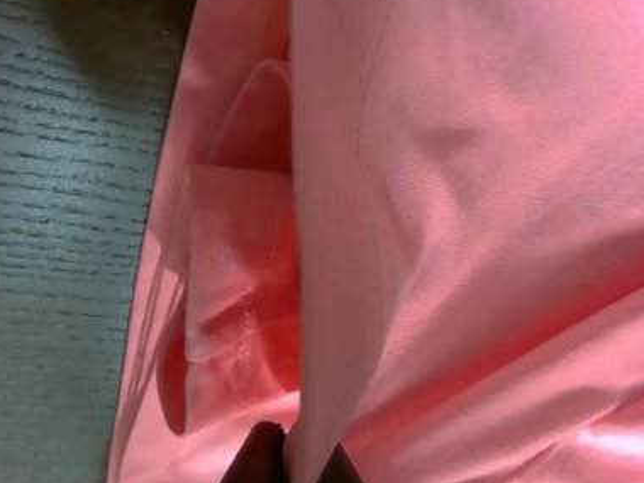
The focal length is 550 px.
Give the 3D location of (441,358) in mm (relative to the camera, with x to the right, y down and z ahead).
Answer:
(35, 34, 163)

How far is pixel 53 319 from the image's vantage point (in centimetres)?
14.0

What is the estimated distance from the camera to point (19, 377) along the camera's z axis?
148 mm

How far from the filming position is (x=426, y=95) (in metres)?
0.124

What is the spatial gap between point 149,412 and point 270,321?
5.1 cm

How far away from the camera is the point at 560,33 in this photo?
0.124 metres

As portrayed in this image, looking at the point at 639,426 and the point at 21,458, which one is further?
the point at 639,426

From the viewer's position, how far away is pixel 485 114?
5.13 inches

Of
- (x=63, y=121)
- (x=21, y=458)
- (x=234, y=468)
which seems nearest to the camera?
(x=234, y=468)

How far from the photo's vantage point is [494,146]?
0.444ft

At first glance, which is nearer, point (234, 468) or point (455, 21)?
point (234, 468)

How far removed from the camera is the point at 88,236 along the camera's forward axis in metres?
0.130

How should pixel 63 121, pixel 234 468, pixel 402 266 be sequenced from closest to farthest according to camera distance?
1. pixel 234 468
2. pixel 63 121
3. pixel 402 266

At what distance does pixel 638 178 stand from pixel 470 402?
80 millimetres

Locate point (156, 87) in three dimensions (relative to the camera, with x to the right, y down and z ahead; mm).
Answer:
(-35, -33, 115)

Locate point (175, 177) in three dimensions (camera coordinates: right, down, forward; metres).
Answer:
(-0.034, -0.015, 0.124)

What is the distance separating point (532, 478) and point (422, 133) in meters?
0.146

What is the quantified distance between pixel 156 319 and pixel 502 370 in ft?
0.345

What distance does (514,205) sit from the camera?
0.146 meters

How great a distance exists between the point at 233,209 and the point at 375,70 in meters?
0.043

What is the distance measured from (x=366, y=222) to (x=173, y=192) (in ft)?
0.152

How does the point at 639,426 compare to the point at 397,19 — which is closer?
the point at 397,19

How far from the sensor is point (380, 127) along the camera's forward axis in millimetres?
125
